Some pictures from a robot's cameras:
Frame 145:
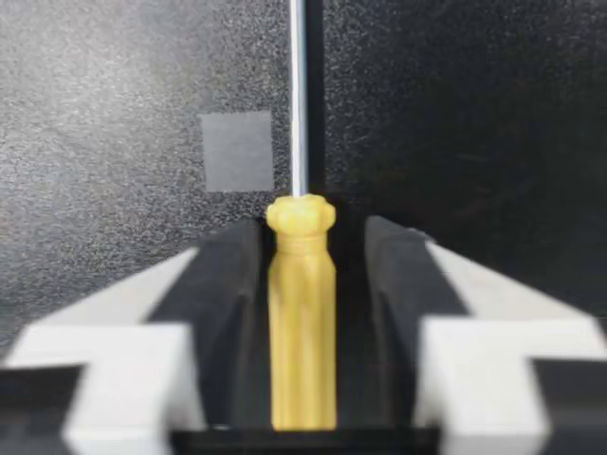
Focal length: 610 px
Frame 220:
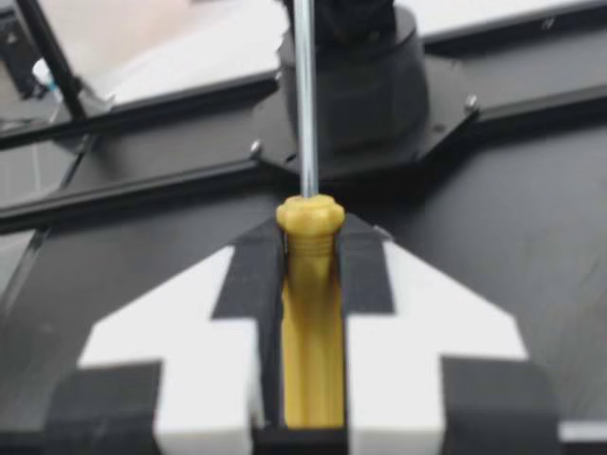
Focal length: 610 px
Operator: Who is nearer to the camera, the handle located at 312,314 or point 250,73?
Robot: handle located at 312,314
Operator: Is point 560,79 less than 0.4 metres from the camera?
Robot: No.
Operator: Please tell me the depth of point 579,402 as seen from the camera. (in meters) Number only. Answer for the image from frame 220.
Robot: 0.324
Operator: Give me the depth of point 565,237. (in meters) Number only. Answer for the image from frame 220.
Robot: 0.420
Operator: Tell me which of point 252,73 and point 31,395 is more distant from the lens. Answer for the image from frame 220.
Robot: point 252,73
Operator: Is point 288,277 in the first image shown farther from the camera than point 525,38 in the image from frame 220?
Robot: No.
